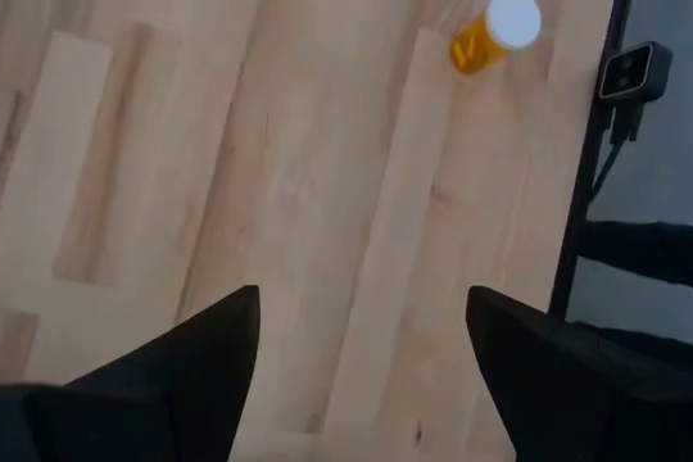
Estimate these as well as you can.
Do you need to move left to be aligned with the white cap?
(a) Yes
(b) No
Answer:
(b)
Along the gripper frame's vertical axis, how far is the white cap from where the gripper points?
(a) 9.4 cm up
(b) 9.4 cm down
Answer:
(a)
